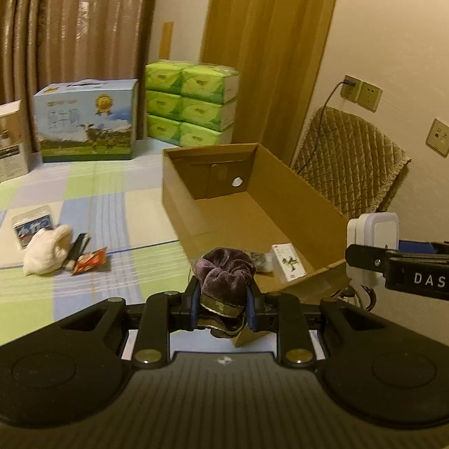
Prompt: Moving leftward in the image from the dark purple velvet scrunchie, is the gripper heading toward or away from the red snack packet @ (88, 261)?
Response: toward

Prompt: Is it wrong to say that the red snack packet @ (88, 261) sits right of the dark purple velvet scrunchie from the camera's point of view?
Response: yes

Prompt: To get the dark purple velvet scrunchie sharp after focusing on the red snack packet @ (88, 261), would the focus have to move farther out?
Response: no

